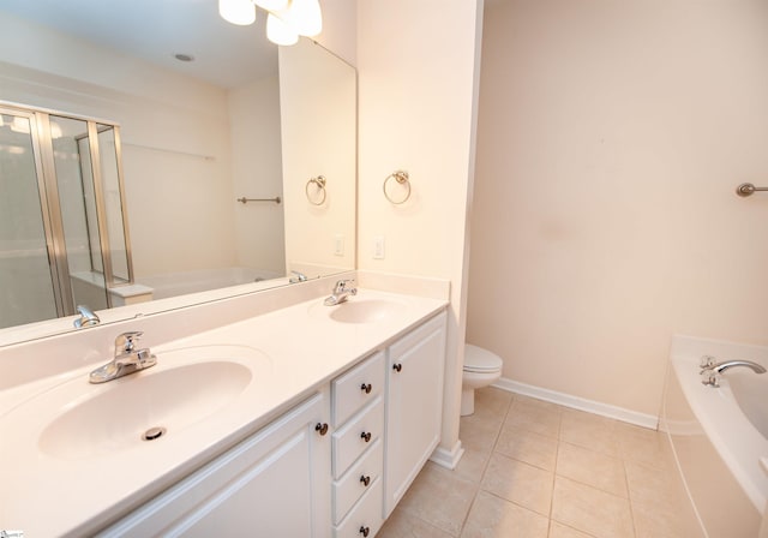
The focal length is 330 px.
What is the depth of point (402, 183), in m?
1.606
